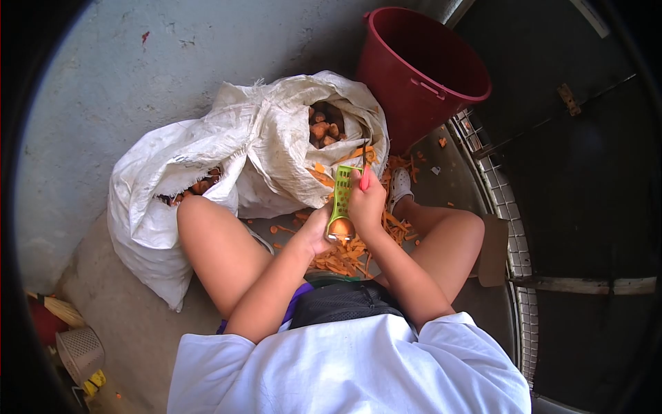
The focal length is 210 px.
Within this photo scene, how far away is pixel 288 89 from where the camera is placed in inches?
20.65

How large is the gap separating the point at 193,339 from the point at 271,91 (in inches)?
23.24

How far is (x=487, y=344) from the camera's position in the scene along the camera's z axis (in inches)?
7.76

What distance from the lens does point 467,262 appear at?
1.302ft

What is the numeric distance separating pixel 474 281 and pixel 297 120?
108.0 centimetres

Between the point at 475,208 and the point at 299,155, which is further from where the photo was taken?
the point at 475,208

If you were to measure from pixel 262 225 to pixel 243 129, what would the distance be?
0.404m

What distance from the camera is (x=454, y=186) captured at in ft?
3.189

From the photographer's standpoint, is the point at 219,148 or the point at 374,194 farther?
the point at 219,148

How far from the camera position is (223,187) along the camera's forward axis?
1.461 feet

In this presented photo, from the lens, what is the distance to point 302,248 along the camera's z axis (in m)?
0.345

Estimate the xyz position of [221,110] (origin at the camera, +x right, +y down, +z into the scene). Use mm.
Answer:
(-329, -285, 476)

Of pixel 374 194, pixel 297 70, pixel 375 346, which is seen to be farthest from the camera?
pixel 297 70

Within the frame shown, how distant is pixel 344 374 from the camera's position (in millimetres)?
194

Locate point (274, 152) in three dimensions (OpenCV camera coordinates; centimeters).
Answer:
(-16.5, -15.5, 51.0)

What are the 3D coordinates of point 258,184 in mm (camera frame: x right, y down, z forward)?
(-240, -84, 593)

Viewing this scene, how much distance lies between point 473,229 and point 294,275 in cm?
38.8

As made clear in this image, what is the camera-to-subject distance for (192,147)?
411 millimetres

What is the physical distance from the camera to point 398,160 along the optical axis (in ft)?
2.976

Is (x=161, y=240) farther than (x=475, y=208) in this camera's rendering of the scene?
No

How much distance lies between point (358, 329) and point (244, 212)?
1.827ft

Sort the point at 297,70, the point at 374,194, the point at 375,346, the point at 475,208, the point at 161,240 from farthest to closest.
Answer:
the point at 475,208 > the point at 297,70 > the point at 161,240 > the point at 374,194 > the point at 375,346

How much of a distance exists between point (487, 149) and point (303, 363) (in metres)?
1.145
